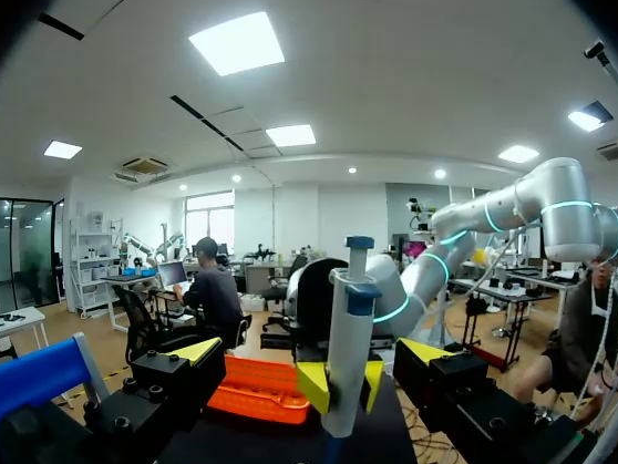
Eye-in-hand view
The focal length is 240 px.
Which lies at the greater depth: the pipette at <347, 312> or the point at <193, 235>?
The point at <193, 235>, it's more distant.
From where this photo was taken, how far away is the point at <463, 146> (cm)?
Around 295.2 cm.
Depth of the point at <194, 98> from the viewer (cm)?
Looks like 189.8 cm.
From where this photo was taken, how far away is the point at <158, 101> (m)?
Maybe 1.764 m.
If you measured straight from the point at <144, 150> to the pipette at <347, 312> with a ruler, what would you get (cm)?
Roughly 386.4 cm in a straight line.
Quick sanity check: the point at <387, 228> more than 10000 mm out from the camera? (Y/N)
N
